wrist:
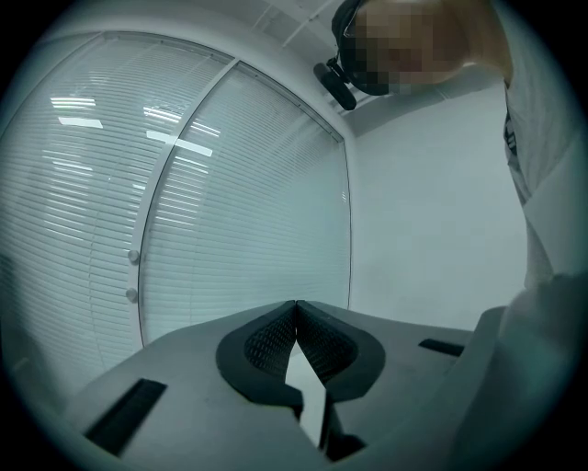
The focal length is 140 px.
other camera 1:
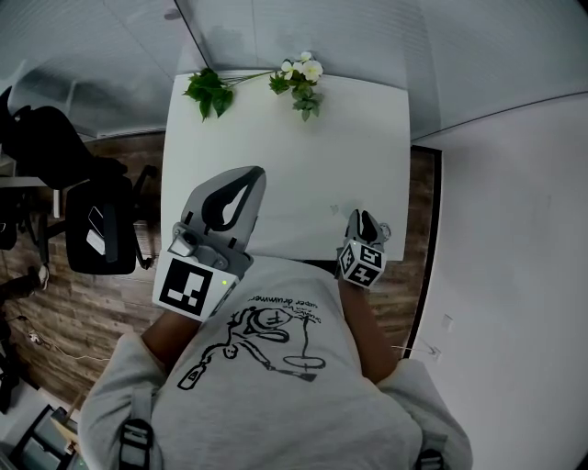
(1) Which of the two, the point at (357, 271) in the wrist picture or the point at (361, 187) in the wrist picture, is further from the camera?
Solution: the point at (361, 187) in the wrist picture
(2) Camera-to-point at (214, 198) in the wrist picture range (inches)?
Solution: 17.8 in
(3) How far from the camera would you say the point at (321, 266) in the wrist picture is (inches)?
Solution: 30.3 in
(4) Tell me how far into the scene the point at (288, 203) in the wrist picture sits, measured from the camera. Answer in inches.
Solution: 26.3 in
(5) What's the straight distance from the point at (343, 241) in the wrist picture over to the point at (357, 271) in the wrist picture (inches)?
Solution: 10.3 in
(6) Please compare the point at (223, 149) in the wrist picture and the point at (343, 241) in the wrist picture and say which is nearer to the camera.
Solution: the point at (223, 149) in the wrist picture
